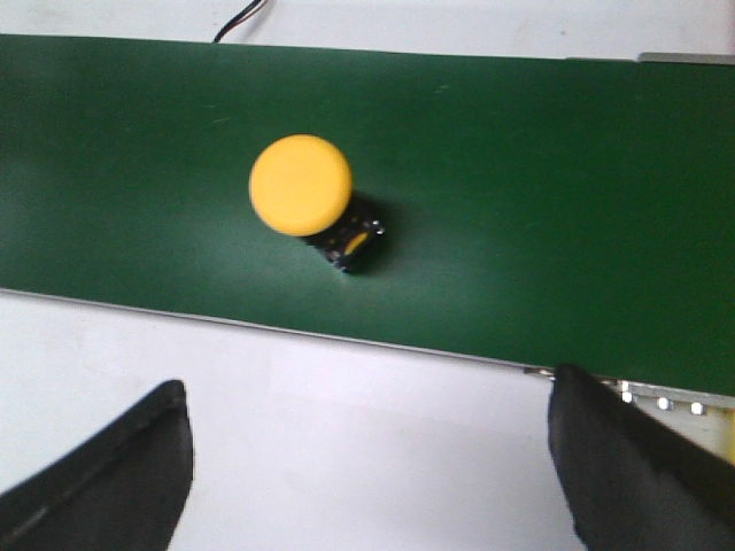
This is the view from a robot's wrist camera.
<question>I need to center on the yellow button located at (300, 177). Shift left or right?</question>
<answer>Left</answer>
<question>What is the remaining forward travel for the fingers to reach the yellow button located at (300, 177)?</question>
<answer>9.6 cm</answer>
